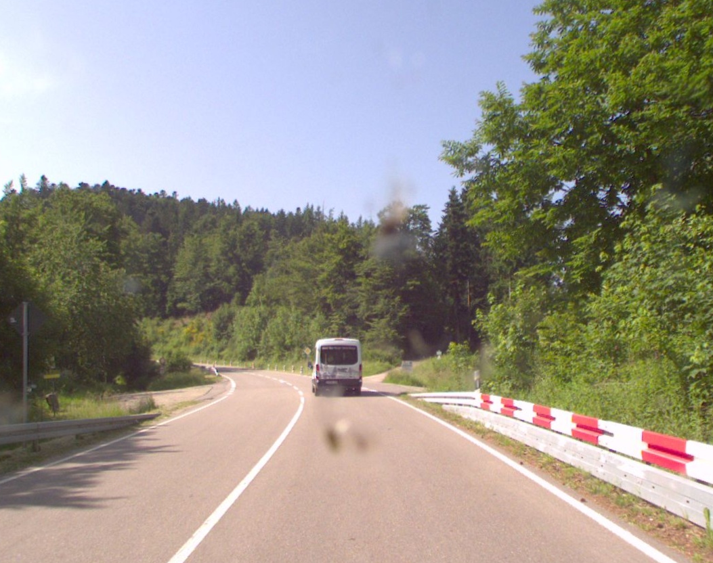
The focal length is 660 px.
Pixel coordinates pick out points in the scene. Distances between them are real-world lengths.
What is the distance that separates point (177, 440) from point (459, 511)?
837 cm

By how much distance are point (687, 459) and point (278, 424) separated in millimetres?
10823

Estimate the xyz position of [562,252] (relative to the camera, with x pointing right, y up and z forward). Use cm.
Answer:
(613, 78, 1996)

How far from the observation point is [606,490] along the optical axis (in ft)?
22.6

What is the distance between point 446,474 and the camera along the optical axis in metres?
8.38

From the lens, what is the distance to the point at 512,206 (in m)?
18.3

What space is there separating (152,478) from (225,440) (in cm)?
424

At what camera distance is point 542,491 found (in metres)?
7.23

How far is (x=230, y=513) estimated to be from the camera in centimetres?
659

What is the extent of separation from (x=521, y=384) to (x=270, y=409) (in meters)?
7.77

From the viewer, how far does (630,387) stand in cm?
1127

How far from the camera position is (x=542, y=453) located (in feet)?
32.1

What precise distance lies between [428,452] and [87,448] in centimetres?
669

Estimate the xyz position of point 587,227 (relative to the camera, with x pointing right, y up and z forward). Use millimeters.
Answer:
(6541, 1438, 19043)

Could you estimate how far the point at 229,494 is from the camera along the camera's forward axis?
730 cm

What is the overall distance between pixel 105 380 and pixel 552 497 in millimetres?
62140

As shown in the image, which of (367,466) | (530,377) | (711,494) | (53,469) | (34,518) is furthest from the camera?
(530,377)

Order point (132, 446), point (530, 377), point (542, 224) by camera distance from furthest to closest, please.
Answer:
point (542, 224)
point (530, 377)
point (132, 446)

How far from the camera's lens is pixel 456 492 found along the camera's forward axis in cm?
720

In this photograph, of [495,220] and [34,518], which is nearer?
[34,518]

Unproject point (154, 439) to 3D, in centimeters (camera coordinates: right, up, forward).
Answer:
(-429, -331, 1354)

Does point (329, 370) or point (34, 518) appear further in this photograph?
point (329, 370)

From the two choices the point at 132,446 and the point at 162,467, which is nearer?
the point at 162,467
